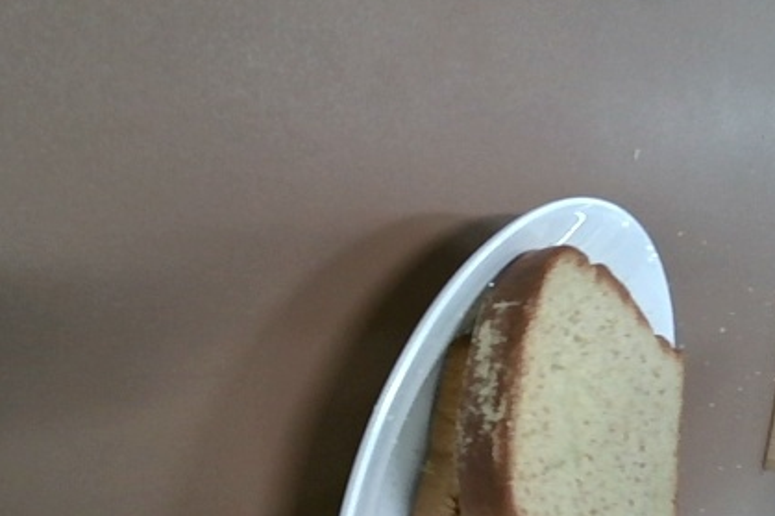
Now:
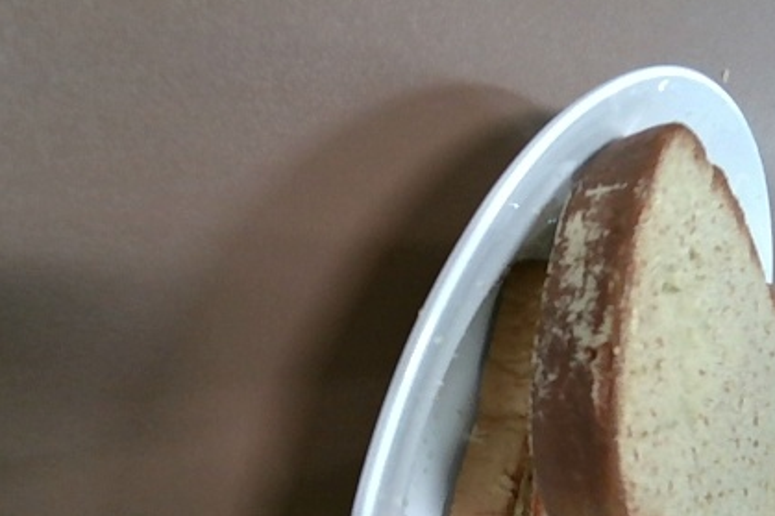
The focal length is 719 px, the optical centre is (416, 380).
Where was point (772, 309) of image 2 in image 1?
[662, 355]
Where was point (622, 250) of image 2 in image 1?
[513, 353]
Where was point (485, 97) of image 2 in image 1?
[426, 222]
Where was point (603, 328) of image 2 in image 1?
[500, 408]
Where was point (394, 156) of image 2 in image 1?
[359, 279]
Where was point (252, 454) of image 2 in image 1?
[266, 496]
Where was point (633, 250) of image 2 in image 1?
[522, 351]
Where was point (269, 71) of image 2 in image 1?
[269, 245]
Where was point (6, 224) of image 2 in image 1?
[114, 374]
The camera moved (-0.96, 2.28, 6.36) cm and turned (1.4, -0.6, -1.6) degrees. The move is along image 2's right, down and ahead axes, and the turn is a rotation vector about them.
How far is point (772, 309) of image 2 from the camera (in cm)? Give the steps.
Same point in image 1: (662, 355)
Lens distortion: small
Corrected for the turn = (662, 355) rotated by (-1.4, 0.6, 1.6) degrees = (671, 380)
Parallax in x = 671 - 772 = -101 px
Pixels from centre = 671 - 416 = 255 px
Depth = (focal length · move right - pixels from centre · move ahead) / parallax = (719 · (-0.96) - 255 · 6.36) / (-101) = (-690.24 - 1621.8) / (-101) = -2312.04 / (-101) = 22.9 cm
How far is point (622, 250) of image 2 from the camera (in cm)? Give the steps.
Same point in image 1: (513, 353)
Lens distortion: small
Corrected for the turn = (513, 353) rotated by (-1.4, 0.6, 1.6) degrees = (521, 373)
Parallax in y = 373 - 250 = 123 px
Pixels from centre = 373 - 380 = -7 px
Depth = (focal length · move down - pixels from centre · move ahead) / parallax = (719 · 2.28 - (-7) · 6.36) / 123 = (1639.32 - (-44.52)) / 123 = 1683.84 / 123 = 13.7 cm
